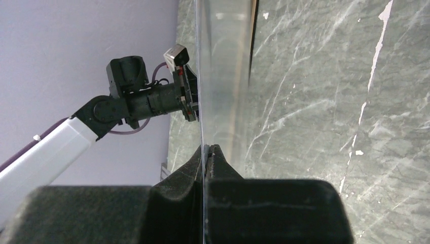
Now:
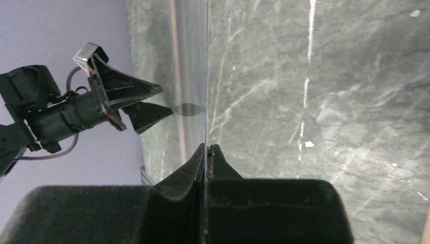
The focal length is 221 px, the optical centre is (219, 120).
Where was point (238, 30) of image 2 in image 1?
[304, 58]
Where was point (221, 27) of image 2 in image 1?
[287, 53]
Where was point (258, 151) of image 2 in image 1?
[308, 155]
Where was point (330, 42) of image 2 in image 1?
[388, 79]
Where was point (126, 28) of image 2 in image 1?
[173, 35]
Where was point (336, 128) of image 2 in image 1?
[385, 142]
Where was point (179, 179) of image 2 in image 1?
on the gripper
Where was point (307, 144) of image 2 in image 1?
[357, 152]
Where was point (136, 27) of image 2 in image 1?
[186, 36]
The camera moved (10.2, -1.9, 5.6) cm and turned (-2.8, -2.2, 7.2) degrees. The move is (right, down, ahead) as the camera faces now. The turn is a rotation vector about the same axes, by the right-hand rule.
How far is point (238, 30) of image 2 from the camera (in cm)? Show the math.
Same point in image 1: (304, 58)
Lens distortion: small
With the camera's turn undone = (304, 58) rotated by (2.8, 2.2, -7.2) degrees = (306, 34)
Disparity in x = 306 - 238 = 68 px
Pixels from centre = 306 - 219 = 87 px
Depth = (focal length × move right - pixels from centre × move ahead) / disparity = (221 × 10.2 - 87 × 5.6) / 68 = (2254.2 - 487.2) / 68 = 1767 / 68 = 26.0 cm
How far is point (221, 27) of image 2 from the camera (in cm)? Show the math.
Same point in image 1: (287, 53)
Lens distortion: small
With the camera's turn undone = (287, 53) rotated by (2.8, 2.2, -7.2) degrees = (288, 31)
Disparity in x = 288 - 221 = 67 px
Pixels from centre = 288 - 219 = 69 px
Depth = (focal length × move right - pixels from centre × move ahead) / disparity = (221 × 10.2 - 69 × 5.6) / 67 = (2254.2 - 386.4) / 67 = 1867.8 / 67 = 27.9 cm
